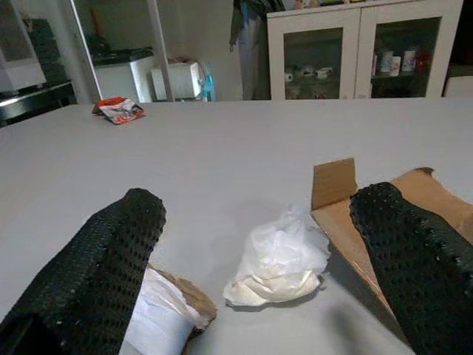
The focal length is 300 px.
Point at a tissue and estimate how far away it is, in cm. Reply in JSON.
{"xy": [277, 259], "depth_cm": 16.9}
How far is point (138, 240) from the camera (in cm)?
8.1
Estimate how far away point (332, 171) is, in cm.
19.0
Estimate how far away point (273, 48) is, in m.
1.124
